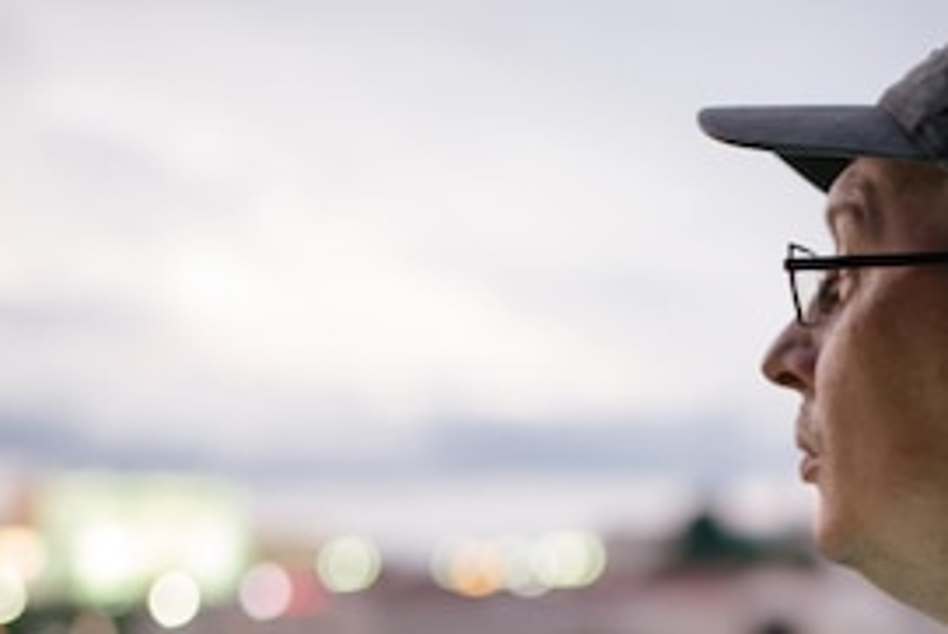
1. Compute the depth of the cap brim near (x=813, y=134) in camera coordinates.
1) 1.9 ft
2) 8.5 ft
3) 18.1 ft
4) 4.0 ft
4) 4.0 ft
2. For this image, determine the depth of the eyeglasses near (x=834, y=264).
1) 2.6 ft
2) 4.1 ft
2) 4.1 ft
